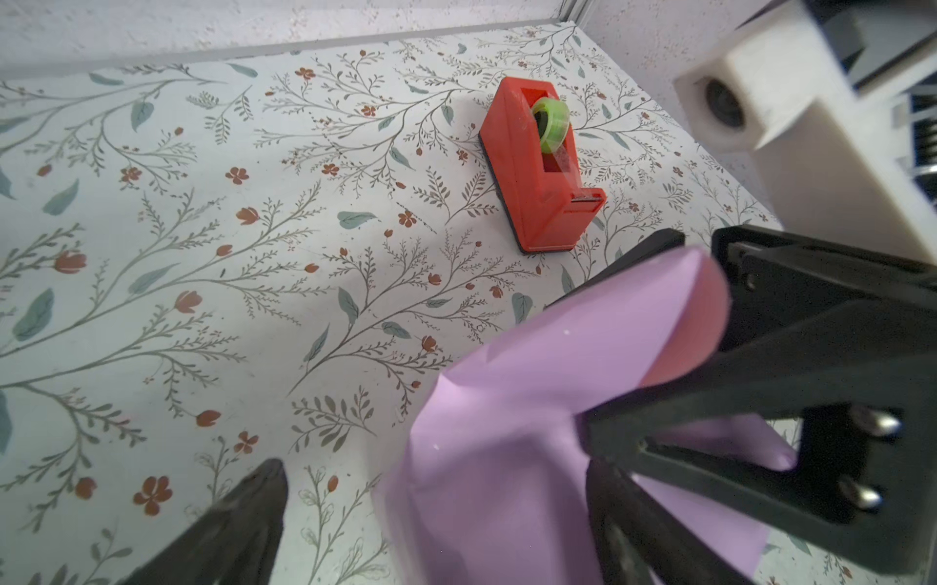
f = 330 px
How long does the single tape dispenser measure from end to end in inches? Roughly 6.5 inches.
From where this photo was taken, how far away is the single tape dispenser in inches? 10.7 inches.
